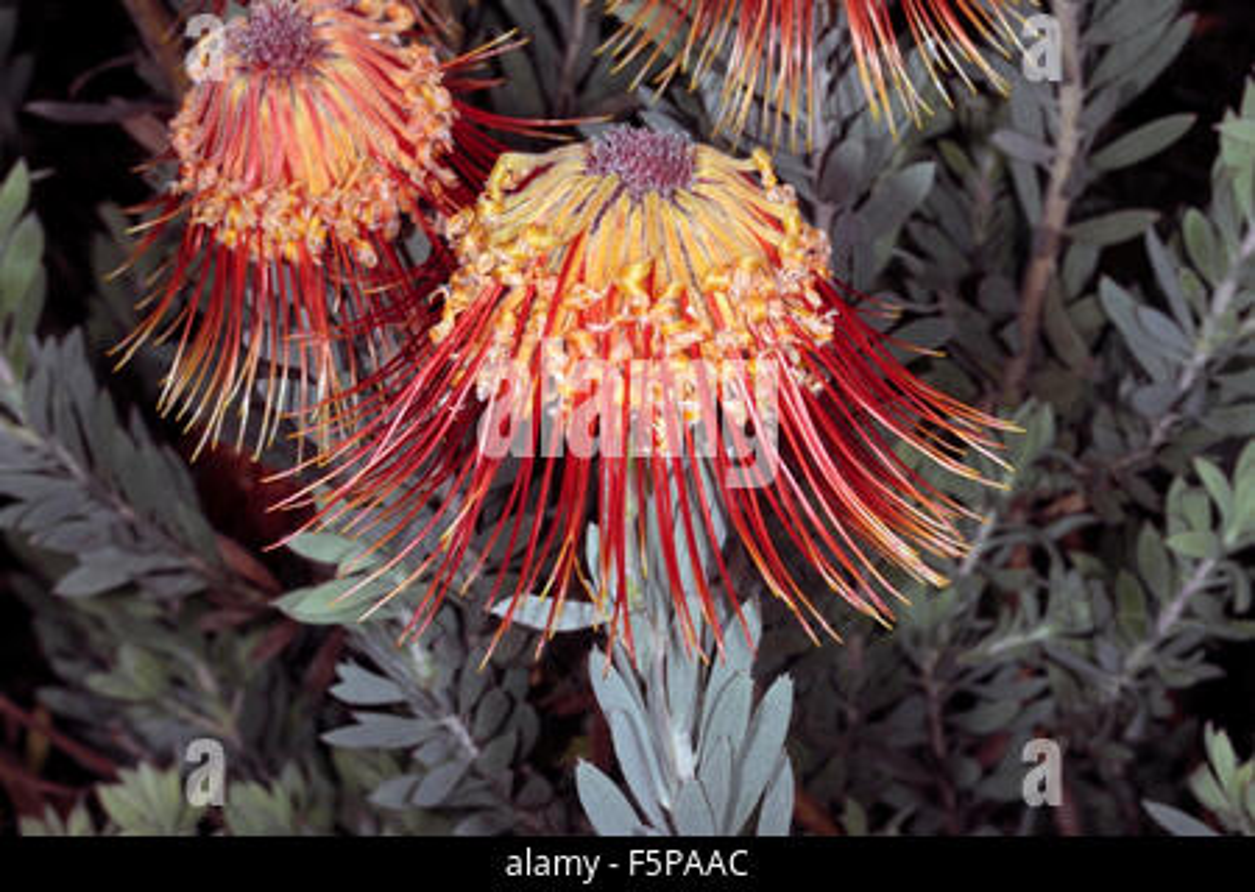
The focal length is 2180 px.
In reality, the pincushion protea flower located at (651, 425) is 0.084 m wide.
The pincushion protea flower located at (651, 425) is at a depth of 0.287 m.
